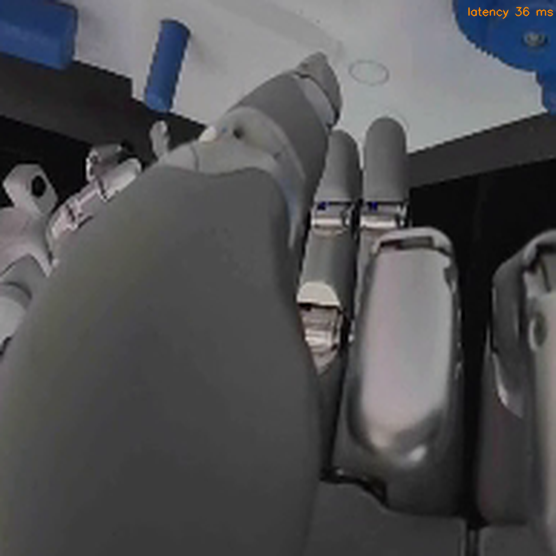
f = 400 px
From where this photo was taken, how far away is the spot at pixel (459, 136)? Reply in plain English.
Roughly 244 mm from the viewpoint.
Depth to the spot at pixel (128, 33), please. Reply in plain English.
212 mm from the camera.
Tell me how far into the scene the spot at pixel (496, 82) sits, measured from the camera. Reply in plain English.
Maybe 179 mm.
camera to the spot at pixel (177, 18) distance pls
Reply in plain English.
Roughly 173 mm.
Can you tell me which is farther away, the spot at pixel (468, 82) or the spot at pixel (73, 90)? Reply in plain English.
I'd go with the spot at pixel (73, 90).
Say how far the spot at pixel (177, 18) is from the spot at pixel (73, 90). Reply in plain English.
It comes to 210 mm.
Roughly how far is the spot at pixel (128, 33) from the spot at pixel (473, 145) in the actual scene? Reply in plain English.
approx 241 mm
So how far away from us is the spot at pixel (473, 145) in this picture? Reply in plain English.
Looks like 252 mm.
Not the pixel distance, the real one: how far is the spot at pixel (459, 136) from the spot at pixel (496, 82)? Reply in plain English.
Somewhere around 66 mm.
